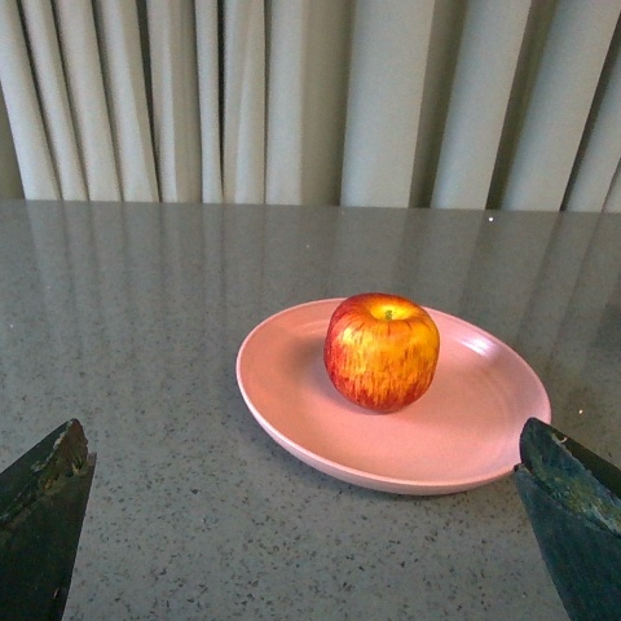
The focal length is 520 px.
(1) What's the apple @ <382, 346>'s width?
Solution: 2.7 in
